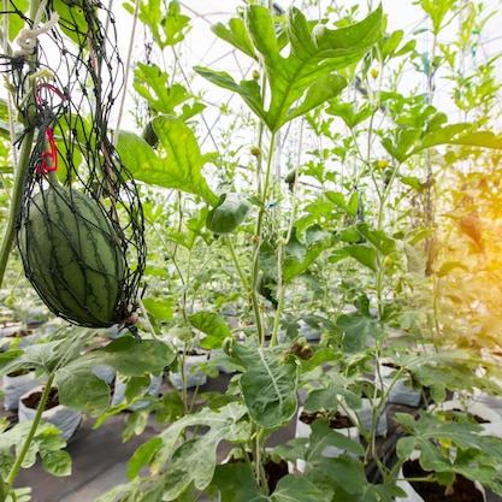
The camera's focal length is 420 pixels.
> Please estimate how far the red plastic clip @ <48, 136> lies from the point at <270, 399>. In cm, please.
49.8 centimeters.
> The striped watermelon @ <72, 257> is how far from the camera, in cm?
55.9 centimeters.
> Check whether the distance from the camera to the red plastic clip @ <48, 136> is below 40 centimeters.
No.
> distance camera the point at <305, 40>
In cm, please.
64.5 centimeters.
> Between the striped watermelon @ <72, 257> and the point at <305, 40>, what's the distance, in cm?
46.7 centimeters.
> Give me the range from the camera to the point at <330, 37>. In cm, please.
62.2 centimeters.
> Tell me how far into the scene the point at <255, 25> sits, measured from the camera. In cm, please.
67.2 centimeters.
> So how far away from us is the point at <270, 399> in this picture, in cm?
63.9 centimeters.
